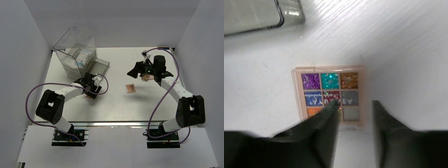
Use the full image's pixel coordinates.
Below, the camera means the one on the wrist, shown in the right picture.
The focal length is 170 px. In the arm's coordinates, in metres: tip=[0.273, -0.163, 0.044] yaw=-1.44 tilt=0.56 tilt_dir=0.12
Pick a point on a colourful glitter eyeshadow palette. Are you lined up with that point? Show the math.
Colourful glitter eyeshadow palette: pixel (330, 92)
Where the gripper would land: (356, 90)
Gap right in the picture ≈ -0.028 m
Gap up in the picture ≈ -0.002 m
Picture right, in the arm's axes = (cos(yaw), sin(yaw)) = (cos(-1.44), sin(-1.44)) = (0.130, -0.991)
Picture up, in the arm's axes = (-sin(yaw), cos(yaw)) = (0.991, 0.130)
Move = gap right × picture right + gap up × picture up = -0.028 × (0.130, -0.991) + (-0.002) × (0.991, 0.130) = (-0.006, 0.027) m
Goal = tip + move = (0.273, -0.163) + (-0.006, 0.027) = (0.267, -0.136) m
Length of the move = √((-0.006)² + 0.027²) = 0.028 m
Lined up (within 0.02 m)? 0.028 ≥ 0.02, so no
